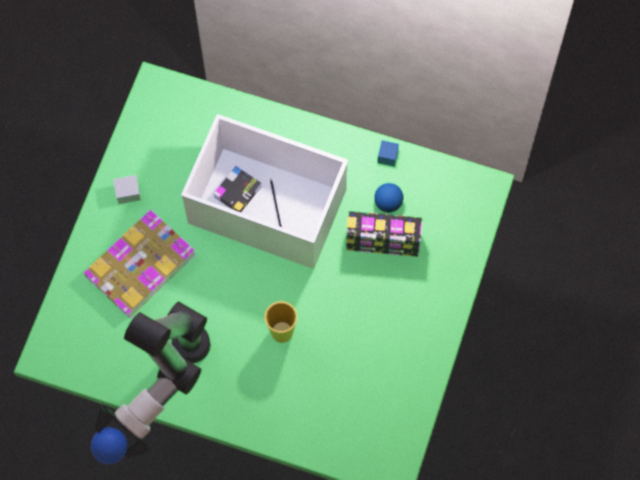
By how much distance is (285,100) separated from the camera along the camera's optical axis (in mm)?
4568

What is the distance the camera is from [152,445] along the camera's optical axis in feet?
14.093

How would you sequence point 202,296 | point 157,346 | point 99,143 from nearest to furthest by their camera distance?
point 157,346 < point 202,296 < point 99,143

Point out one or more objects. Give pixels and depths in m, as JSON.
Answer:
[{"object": "block", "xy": [127, 189], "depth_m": 3.690}, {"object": "cup", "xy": [281, 321], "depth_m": 3.613}]

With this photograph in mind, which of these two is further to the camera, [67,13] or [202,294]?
[67,13]

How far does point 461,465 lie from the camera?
14.021 ft

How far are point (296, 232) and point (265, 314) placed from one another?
0.255 m

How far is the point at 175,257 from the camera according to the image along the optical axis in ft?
11.955

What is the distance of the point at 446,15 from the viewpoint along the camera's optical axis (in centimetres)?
383.6

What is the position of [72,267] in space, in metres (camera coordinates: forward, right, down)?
(3.669, -0.542, 0.060)

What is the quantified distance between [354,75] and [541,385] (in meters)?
0.938

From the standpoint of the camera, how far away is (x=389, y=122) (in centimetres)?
447.5

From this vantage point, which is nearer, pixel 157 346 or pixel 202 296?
pixel 157 346

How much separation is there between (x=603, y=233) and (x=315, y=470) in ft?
4.419

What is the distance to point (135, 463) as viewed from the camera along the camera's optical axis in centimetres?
427.9

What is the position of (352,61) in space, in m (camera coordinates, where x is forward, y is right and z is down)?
(4.213, 0.082, -0.449)

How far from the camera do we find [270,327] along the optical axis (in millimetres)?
3505

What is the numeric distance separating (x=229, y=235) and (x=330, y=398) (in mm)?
425
